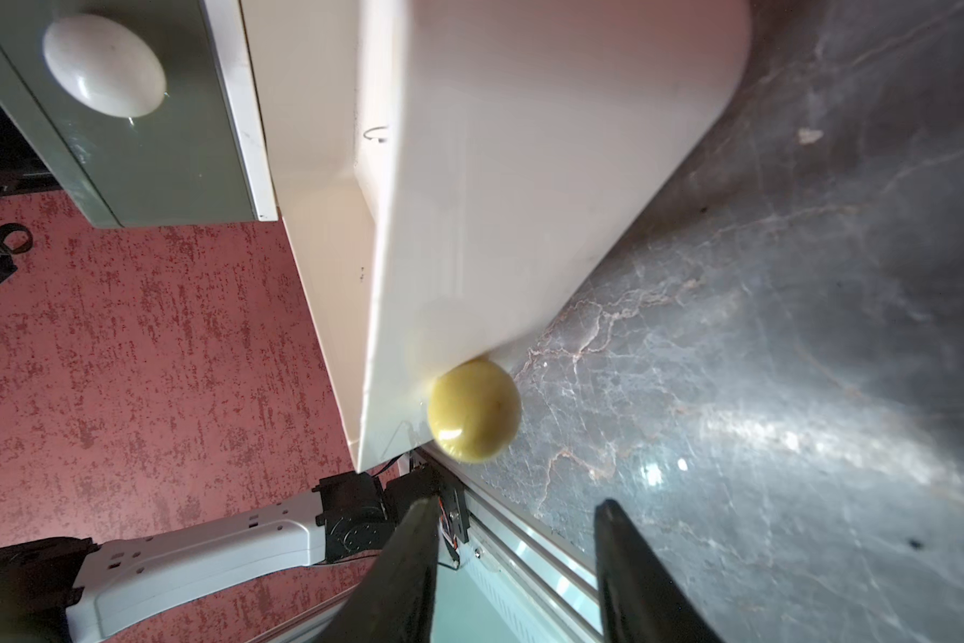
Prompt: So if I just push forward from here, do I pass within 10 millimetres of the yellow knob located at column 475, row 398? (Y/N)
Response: N.

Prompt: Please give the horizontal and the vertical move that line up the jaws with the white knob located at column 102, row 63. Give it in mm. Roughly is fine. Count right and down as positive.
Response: -137, -104

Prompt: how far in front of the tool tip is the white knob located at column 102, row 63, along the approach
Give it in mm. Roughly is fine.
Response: 78

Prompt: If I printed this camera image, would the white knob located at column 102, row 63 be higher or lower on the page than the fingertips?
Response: Higher.

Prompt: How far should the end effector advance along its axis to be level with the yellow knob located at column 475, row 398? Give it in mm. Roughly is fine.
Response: 19

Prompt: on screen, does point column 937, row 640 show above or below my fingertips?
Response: Below.

